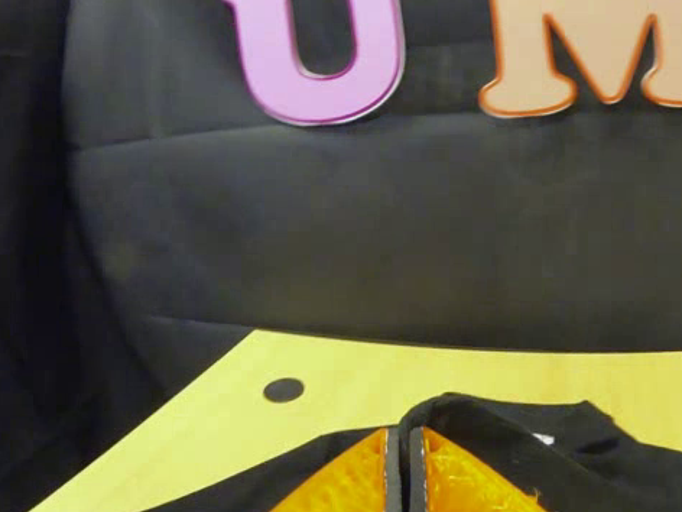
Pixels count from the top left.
Q1. Judging by depth only, is the surface at (600, 441) nearer to the viewer than the surface at (298, 369)?
A1. Yep

Q2. Judging by depth only, is the surface at (439, 49) nearer to the viewer than the surface at (42, 110)?
A2. Yep

Q3. Judging by depth only, is the surface at (275, 327) nearer to the viewer than the surface at (117, 352)?
A3. Yep

Q4. How far is the surface at (150, 266) from me, looking through this camera? No need to be exact.
A4. 915 millimeters

Q5. Between the surface at (150, 266) and the surface at (600, 441), how far is it? No need to be exact.
A5. 851 millimeters

